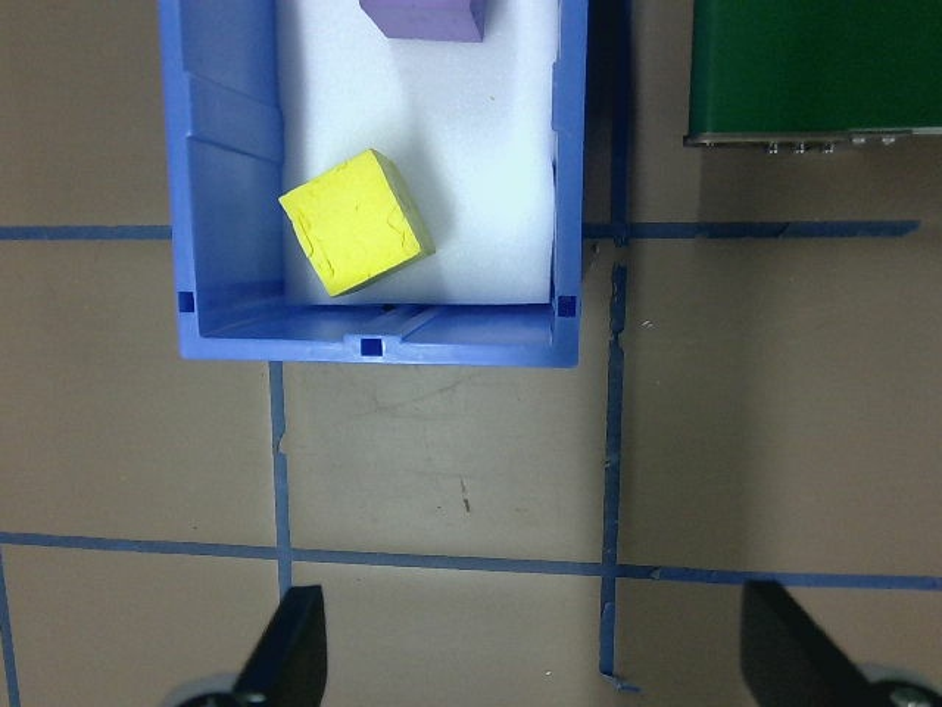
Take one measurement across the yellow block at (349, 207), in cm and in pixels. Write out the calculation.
Real size ≈ 6.2 cm
Edge pixels: (331, 169), (382, 274)
Size in the image = √((382 - 331)² + (274 - 169)²) = 117 px
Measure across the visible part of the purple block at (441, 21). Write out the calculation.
Real size ≈ 6.1 cm
Edge pixels: (374, 21), (483, 21)
Size in the image = 483 - 374 = 109 px
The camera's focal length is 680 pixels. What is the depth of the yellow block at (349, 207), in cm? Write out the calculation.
Depth = focal length × real size / size in the image = 680 × 6.2 / 117 = 36.0 cm
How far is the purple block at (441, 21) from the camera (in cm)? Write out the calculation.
Depth = focal length × real size / size in the image = 680 × 6.1 / 109 = 38.1 cm
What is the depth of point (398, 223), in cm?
36.5
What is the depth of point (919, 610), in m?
0.455
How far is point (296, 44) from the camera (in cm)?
41.6
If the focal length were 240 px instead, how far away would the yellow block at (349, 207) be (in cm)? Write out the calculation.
Depth = focal length × real size / size in the image = 240 × 6.2 / 117 = 12.7 cm
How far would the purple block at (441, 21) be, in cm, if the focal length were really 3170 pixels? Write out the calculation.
Depth = focal length × real size / size in the image = 3170 × 6.1 / 109 = 177.4 cm
